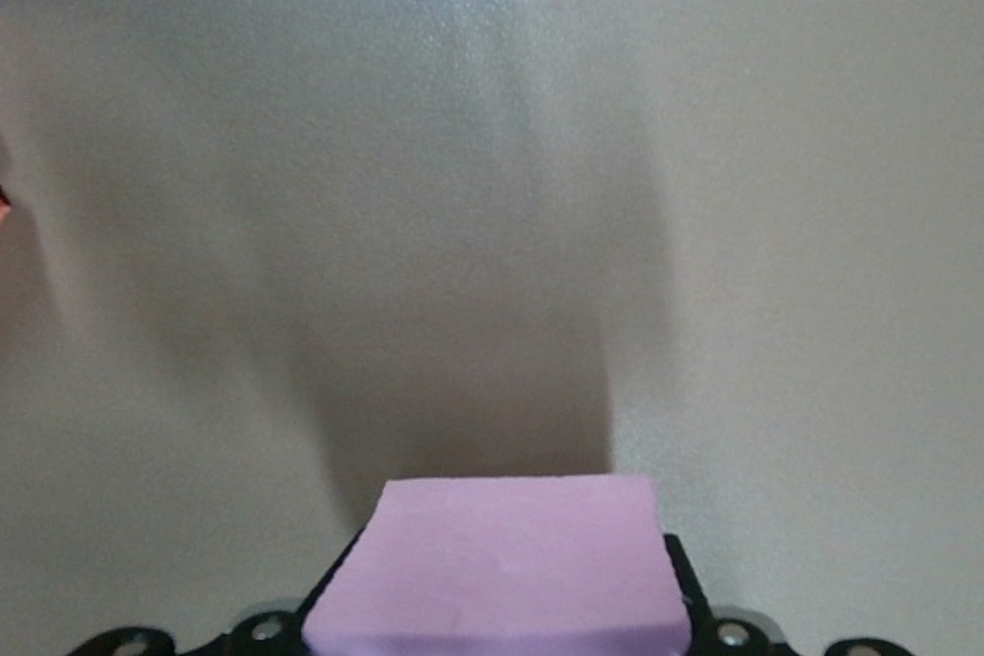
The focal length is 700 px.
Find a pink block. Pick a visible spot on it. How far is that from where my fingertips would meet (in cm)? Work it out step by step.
Where the fingertips would meet: at (518, 587), depth ≈ 16.4 cm
Pink block: at (498, 611), depth ≈ 11.6 cm
Ahead = object depth - fingertip depth = 11.6 - 16.4 = -4.8 cm
Right of the fingertips ≈ 0.0 cm
Down from the fingertips ≈ -1.4 cm
Total distance = √(ahead² + right² + down²) = √((-4.8)² + 0.0² + (-1.4)²) = 5.0 cm
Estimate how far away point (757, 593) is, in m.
0.21
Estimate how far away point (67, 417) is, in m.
0.18
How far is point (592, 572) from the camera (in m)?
0.12
